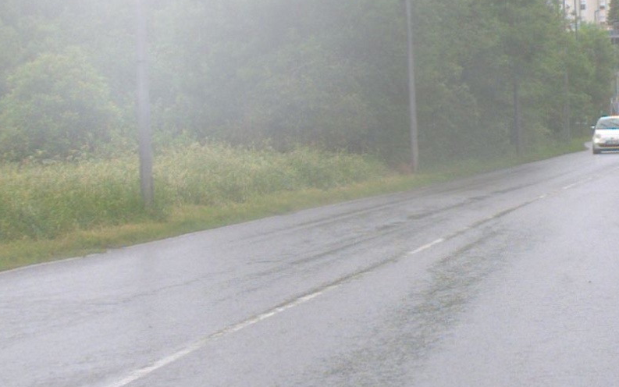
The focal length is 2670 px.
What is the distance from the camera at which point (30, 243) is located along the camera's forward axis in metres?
31.4

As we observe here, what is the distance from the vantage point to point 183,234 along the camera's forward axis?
3572 centimetres

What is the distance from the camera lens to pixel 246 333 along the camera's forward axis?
18.6 metres

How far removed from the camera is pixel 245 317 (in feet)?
66.4

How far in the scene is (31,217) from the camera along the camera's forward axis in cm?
3197

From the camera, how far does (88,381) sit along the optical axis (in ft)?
48.9

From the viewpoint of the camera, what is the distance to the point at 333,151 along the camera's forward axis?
56.2 meters
